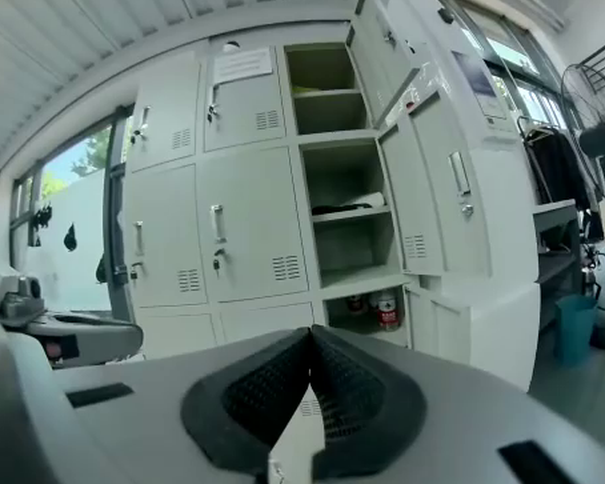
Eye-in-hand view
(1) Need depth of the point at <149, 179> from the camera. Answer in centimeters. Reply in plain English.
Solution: Measured from the camera, the point at <149, 179> is 55.3 cm away.
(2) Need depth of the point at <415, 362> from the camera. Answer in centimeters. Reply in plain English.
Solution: Measured from the camera, the point at <415, 362> is 7.1 cm away.
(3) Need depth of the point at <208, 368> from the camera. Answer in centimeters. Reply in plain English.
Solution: Measured from the camera, the point at <208, 368> is 6.8 cm away.
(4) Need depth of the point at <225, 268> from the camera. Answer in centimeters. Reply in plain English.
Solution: Measured from the camera, the point at <225, 268> is 54.5 cm away.
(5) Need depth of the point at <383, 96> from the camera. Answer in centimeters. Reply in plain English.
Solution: Measured from the camera, the point at <383, 96> is 46.0 cm away.
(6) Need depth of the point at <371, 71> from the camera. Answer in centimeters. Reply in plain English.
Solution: Measured from the camera, the point at <371, 71> is 48.0 cm away.
